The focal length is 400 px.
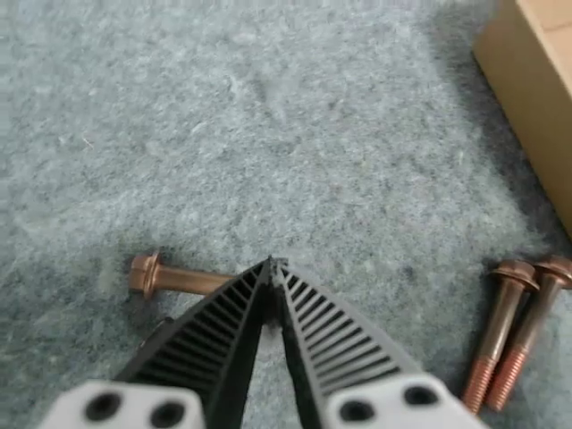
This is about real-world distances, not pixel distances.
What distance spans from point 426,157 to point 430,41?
0.078 metres

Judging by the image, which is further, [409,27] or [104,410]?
[409,27]

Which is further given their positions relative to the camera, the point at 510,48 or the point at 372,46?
the point at 372,46

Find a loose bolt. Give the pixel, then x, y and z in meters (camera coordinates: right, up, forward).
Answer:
[183, 280], at (-0.043, -0.027, 0.171)

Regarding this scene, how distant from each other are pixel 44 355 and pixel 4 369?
0.052ft

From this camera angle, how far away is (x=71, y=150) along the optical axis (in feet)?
0.631

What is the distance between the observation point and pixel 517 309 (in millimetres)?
194

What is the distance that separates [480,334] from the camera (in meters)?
0.189

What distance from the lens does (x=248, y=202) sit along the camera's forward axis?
0.195 m

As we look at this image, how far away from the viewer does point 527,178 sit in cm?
21.8

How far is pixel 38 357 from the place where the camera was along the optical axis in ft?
0.539

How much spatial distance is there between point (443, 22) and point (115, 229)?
8.74 inches

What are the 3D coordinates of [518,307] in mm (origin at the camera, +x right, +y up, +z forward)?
(113, -44, 195)

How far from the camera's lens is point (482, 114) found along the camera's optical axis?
227 millimetres

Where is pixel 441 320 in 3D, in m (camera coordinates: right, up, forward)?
(0.073, -0.049, 0.188)

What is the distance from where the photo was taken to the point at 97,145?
19.5cm

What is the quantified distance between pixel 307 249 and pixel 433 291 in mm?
64

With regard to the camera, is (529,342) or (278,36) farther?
(278,36)
